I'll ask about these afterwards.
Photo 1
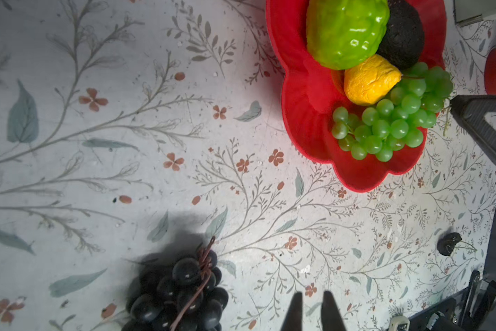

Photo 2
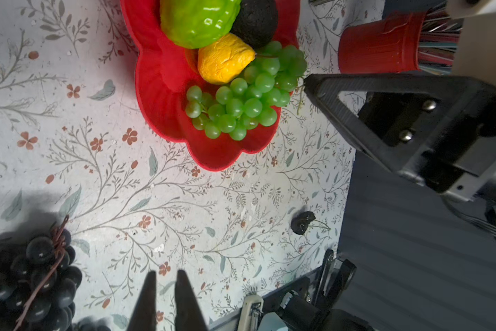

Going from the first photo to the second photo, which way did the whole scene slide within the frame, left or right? left
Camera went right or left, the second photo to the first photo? left
